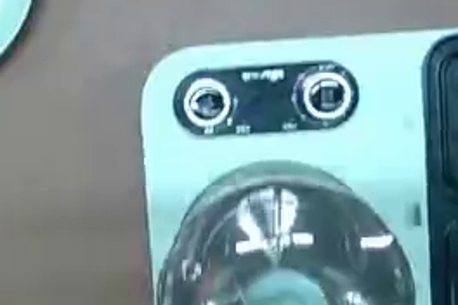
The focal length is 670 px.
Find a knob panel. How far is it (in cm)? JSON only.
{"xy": [266, 97], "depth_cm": 49.1}
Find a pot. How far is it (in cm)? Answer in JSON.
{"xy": [283, 295], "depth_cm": 38.6}
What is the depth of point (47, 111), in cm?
55.8
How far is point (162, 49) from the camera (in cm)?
54.9
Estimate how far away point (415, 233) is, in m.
0.49
